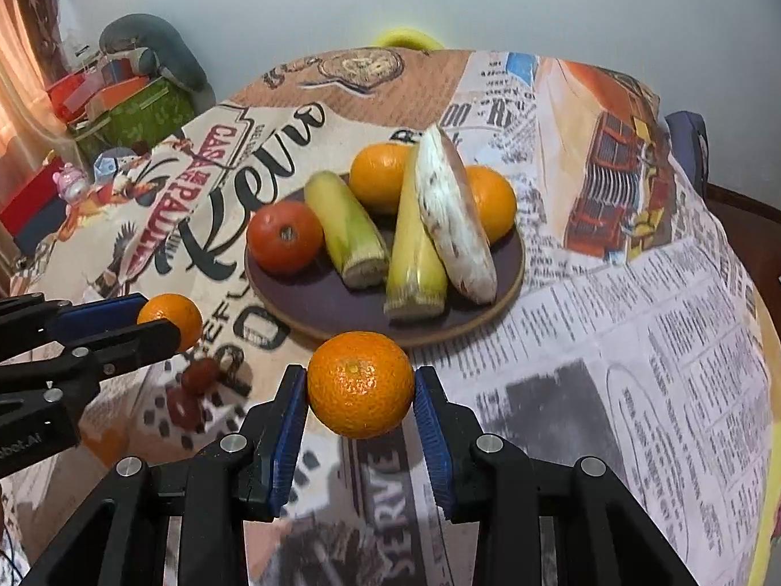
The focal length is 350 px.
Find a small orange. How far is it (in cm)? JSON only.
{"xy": [359, 376], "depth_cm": 10.5}
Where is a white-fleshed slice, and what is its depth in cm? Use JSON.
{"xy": [448, 211], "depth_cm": 16.4}
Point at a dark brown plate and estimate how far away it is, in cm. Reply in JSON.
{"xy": [312, 301], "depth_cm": 21.8}
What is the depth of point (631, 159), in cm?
26.7
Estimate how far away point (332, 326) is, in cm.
19.3
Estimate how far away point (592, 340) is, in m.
0.177
